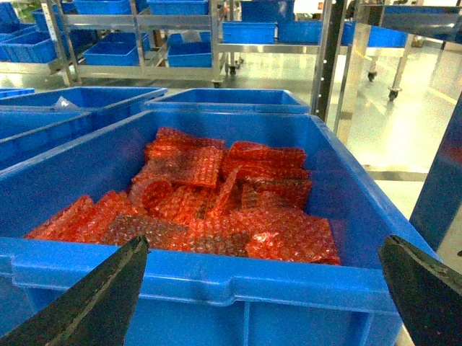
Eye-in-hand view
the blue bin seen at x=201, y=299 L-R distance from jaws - Left: 3 centimeters
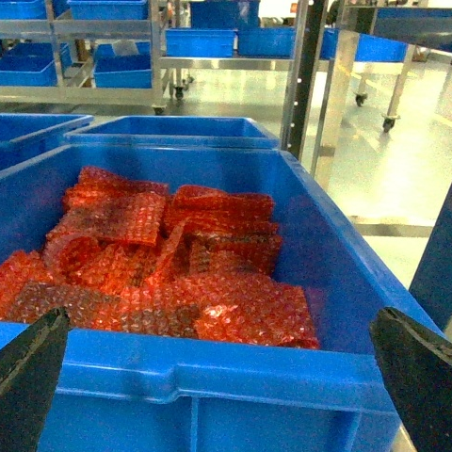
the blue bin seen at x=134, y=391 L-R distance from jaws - Left: 3 centimeters
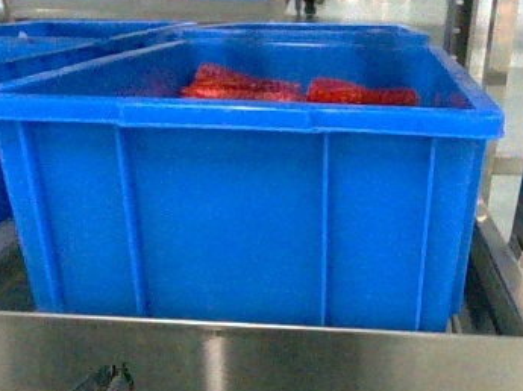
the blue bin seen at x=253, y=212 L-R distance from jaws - Left: 5 centimeters
